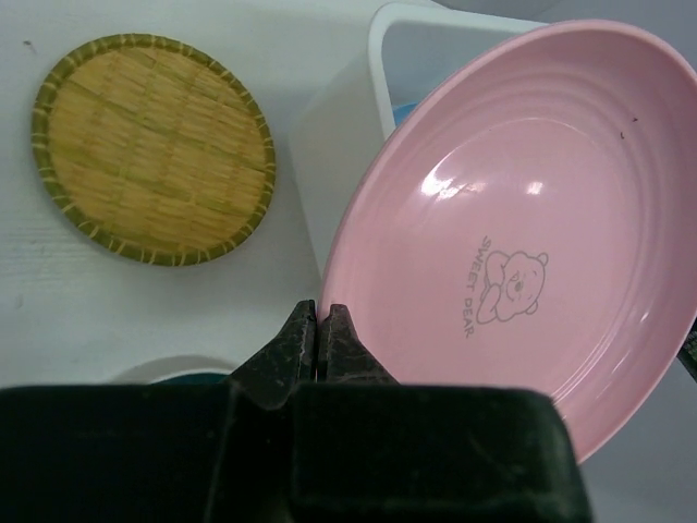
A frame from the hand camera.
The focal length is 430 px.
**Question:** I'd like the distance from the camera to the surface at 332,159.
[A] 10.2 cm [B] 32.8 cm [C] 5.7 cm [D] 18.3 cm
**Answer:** [B]

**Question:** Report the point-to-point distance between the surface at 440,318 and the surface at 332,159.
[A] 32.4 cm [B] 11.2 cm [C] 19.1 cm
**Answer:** [C]

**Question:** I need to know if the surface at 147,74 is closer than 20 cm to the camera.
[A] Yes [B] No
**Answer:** [B]

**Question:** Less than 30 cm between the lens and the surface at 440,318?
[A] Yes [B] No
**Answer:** [A]

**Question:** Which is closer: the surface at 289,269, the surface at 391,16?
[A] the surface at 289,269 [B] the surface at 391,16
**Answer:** [B]

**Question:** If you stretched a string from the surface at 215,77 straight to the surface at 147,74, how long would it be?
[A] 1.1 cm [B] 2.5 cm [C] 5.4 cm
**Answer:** [C]

